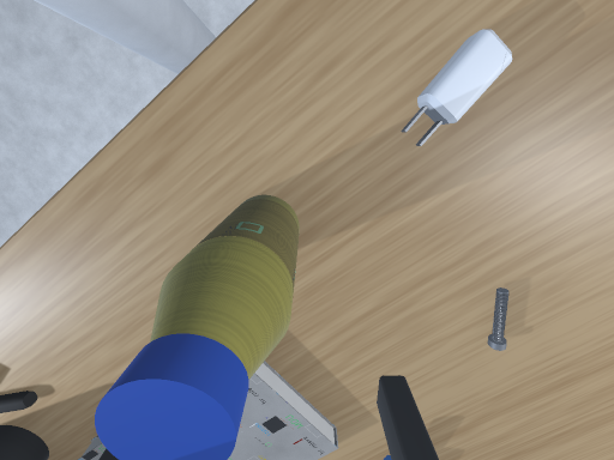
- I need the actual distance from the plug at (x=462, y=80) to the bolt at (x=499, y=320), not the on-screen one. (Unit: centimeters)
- My estimate is 17.5 centimeters.
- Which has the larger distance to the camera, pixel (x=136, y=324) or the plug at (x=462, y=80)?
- Pixel (x=136, y=324) is further.
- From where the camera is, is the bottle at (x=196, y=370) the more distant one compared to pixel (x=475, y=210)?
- No.
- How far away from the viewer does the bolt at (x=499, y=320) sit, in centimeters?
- That's 20.5 centimeters.
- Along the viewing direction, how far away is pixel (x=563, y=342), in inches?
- It's 8.7 inches away.
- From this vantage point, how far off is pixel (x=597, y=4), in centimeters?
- The camera is 14.8 centimeters from pixel (x=597, y=4).
